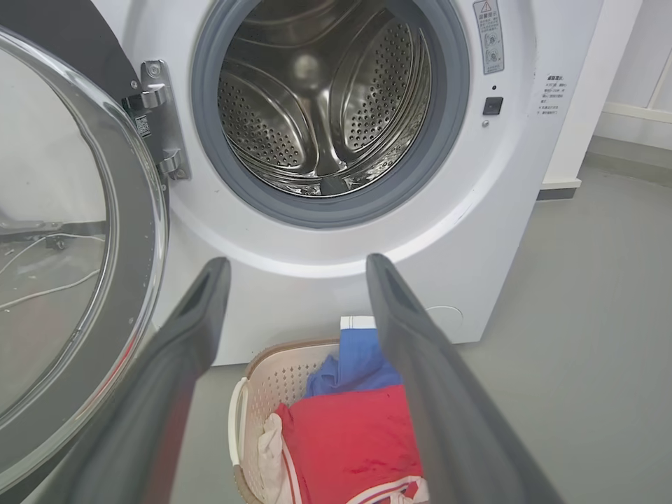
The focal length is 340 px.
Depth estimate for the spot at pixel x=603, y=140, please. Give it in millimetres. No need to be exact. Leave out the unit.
1656
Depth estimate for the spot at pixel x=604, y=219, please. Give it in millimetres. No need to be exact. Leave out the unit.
1174
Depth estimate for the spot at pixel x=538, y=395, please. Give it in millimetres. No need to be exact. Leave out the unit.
658
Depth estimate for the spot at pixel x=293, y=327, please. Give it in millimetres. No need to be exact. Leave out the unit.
611
